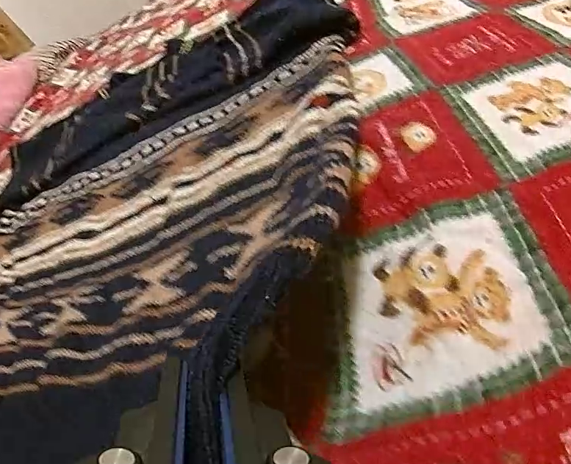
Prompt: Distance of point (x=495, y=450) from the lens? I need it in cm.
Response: Around 12 cm.

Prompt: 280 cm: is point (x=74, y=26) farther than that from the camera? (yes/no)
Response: No.

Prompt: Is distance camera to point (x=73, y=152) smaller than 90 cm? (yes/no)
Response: Yes.

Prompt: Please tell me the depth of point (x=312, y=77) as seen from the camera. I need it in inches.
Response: The camera is 13 in from point (x=312, y=77).

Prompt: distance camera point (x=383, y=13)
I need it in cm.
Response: It's roughly 39 cm from the lens.

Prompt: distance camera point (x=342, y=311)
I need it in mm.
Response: I'd estimate 184 mm.

